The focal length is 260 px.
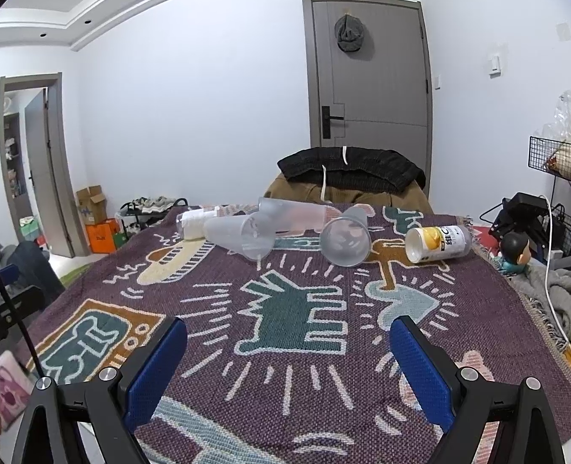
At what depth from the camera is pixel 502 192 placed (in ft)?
2.682

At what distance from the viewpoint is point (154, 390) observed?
7.0cm

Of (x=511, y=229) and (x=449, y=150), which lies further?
(x=449, y=150)

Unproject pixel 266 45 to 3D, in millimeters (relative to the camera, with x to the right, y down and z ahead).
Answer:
(-144, -1368, 1548)

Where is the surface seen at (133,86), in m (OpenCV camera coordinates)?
(-1.345, -1.316, 1.767)

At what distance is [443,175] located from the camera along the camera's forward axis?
1465 millimetres

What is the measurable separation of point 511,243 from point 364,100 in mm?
1581

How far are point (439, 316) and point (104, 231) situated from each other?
9.219 feet

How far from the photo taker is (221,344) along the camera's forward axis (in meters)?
0.284

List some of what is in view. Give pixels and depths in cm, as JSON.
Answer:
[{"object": "back cup", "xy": [292, 213], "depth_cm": 58.9}, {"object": "yellow-labelled bottle", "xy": [438, 243], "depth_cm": 39.9}]

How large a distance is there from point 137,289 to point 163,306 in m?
0.085

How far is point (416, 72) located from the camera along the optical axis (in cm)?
144.0

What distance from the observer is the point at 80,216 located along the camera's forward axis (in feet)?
7.186

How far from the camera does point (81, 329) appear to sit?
288 mm

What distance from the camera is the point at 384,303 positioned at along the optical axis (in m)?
0.337

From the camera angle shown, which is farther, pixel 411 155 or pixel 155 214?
pixel 155 214

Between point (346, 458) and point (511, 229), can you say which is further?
point (511, 229)

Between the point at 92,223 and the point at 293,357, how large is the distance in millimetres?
2808
